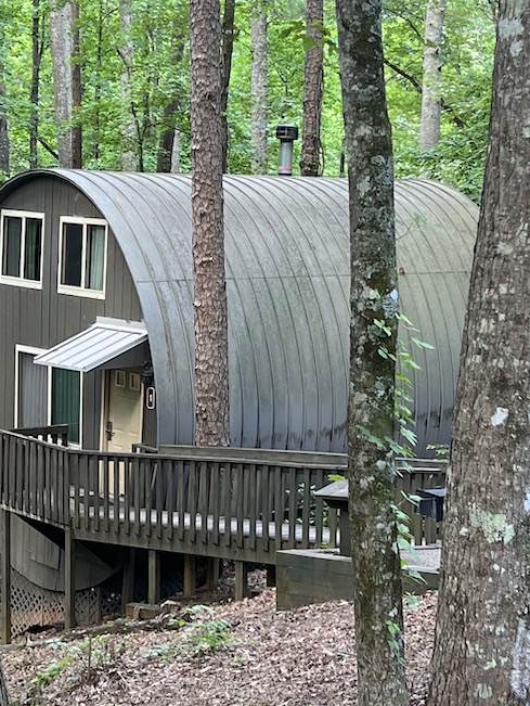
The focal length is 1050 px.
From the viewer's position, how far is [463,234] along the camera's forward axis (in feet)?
57.5

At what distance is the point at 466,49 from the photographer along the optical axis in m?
24.7

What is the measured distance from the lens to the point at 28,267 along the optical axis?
53.3ft

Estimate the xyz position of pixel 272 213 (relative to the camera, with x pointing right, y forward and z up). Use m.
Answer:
(0.11, 15.67, 2.09)

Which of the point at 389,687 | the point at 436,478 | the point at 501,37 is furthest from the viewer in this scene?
the point at 436,478

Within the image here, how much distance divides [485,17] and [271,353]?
48.1 feet

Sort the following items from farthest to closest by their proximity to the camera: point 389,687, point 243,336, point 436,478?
point 243,336, point 436,478, point 389,687

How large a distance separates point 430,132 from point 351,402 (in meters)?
16.6

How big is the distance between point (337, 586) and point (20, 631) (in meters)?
7.02

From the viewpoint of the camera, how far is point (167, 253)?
1377 cm

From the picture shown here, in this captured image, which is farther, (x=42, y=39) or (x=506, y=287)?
(x=42, y=39)

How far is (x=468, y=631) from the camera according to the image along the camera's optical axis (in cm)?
387

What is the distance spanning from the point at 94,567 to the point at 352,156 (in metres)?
9.00

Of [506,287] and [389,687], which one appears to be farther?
[389,687]

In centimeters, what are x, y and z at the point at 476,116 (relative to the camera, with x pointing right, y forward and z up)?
(370, 1838, 414)

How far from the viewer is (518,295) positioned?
362 centimetres

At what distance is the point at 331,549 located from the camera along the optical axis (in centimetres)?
1031

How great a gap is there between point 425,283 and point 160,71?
11131 mm

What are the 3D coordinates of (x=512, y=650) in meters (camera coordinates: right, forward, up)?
(0.87, 3.84, -1.04)

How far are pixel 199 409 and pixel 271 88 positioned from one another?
19394 millimetres

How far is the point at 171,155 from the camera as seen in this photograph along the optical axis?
2797 centimetres

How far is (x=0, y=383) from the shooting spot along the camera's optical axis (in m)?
16.8

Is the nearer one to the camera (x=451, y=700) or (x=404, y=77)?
(x=451, y=700)
